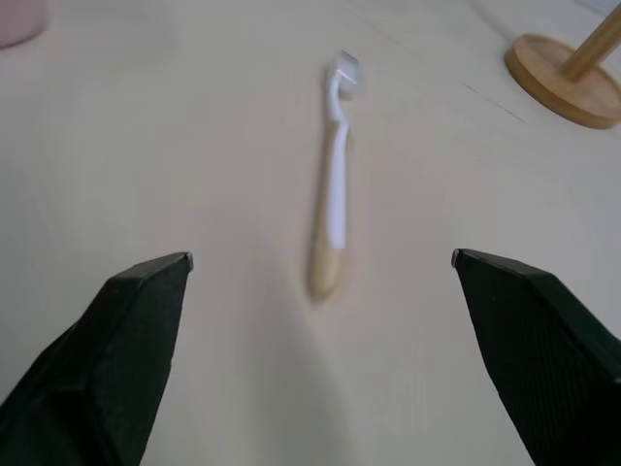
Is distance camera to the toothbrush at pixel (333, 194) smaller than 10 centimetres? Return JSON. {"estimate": false}
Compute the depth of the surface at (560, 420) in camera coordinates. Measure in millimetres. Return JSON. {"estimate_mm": 62}
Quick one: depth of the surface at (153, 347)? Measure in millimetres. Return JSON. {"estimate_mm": 75}
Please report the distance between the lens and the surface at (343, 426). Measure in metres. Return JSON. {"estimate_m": 0.147}
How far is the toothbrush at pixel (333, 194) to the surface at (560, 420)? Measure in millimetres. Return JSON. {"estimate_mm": 158}
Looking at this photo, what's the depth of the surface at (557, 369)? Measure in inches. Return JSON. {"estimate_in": 2.5}
